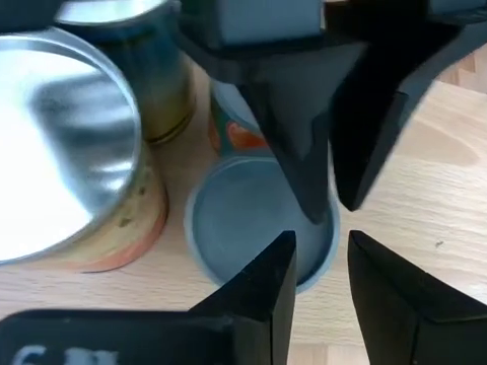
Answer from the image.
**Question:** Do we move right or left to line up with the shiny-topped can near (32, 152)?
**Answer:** For the shiny-topped can near (32, 152), it's left.

